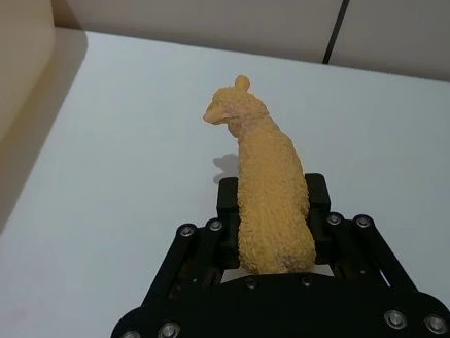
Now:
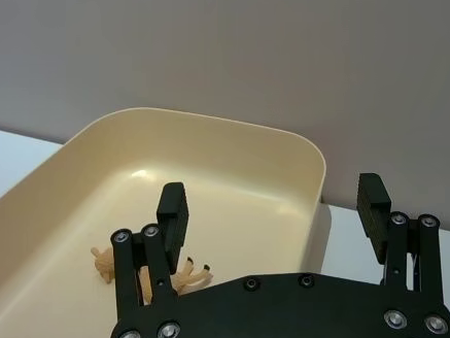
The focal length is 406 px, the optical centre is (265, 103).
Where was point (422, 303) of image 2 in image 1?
on the gripper
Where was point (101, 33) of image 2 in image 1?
out of view
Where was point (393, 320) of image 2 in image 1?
on the gripper
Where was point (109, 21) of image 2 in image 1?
out of view
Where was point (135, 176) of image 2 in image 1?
out of view
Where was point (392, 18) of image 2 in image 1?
out of view
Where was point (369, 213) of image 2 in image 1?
on the gripper
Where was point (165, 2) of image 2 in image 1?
out of view
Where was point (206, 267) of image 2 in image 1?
out of view
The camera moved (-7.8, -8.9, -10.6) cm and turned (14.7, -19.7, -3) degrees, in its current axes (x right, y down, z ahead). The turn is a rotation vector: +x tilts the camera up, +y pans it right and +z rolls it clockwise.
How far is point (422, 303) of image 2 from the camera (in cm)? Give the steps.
Same point in image 1: it moves with the camera, so can't triangulate
Depth ~ 10.7 cm
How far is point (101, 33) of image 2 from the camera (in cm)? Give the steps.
Same point in image 1: out of view, so can't triangulate
Depth ~ 41.2 cm
